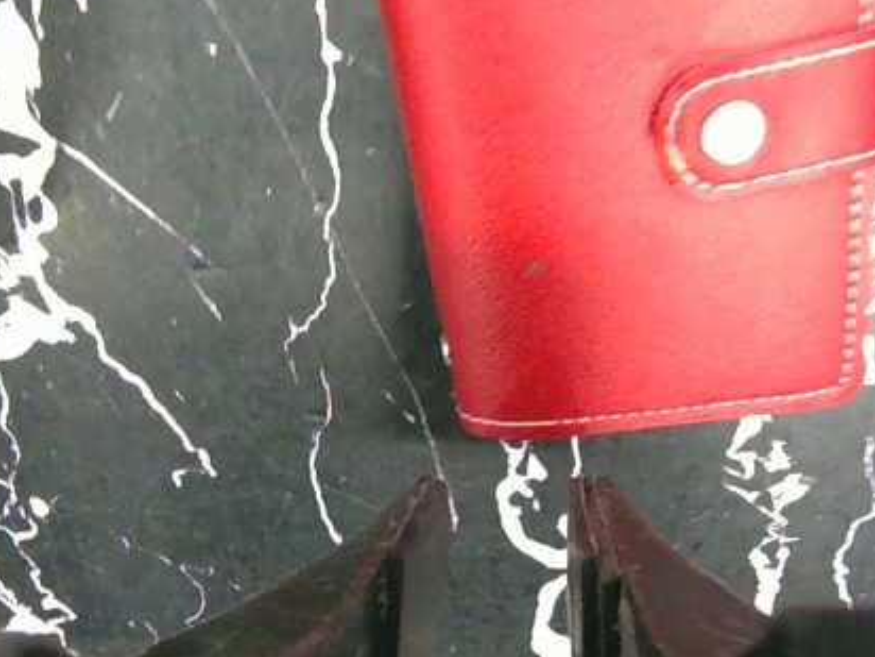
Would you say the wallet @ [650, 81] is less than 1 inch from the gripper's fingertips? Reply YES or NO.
NO
